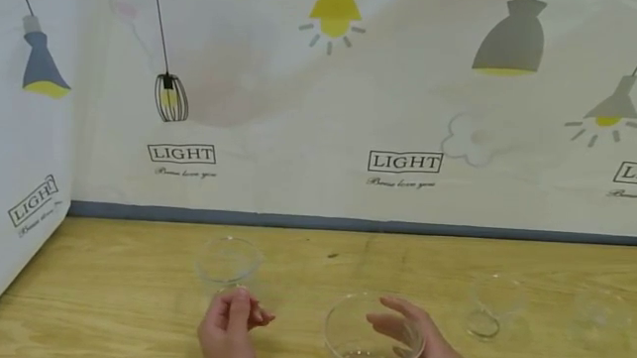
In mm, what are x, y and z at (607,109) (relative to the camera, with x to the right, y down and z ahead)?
(315, -82, 609)

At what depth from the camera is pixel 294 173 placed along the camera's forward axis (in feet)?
2.210

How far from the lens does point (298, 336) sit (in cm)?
57.2

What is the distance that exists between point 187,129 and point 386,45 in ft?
0.868

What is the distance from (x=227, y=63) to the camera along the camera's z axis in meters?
0.577

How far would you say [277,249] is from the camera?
0.692 meters

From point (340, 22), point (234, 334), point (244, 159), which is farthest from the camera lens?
point (244, 159)

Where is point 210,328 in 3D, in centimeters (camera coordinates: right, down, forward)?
(-10.8, 16.7, 47.8)

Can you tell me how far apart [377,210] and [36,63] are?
474 millimetres

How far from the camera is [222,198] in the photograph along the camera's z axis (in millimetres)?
698

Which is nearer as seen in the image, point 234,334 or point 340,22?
point 234,334

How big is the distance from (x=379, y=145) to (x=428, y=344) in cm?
28.9

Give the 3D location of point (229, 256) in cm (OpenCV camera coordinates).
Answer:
(-10.9, 10.6, 59.6)

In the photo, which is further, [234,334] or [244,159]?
[244,159]

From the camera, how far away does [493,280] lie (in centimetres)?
56.0

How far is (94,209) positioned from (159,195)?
4.70 inches

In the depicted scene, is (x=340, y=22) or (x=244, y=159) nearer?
(x=340, y=22)

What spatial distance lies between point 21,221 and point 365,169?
1.492ft

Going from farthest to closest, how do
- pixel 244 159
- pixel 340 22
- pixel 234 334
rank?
1. pixel 244 159
2. pixel 340 22
3. pixel 234 334

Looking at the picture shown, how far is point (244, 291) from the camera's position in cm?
49.8

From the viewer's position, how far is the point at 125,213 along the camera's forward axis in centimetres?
72.9

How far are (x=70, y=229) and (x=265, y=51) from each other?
43.5cm

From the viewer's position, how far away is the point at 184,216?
0.728 meters
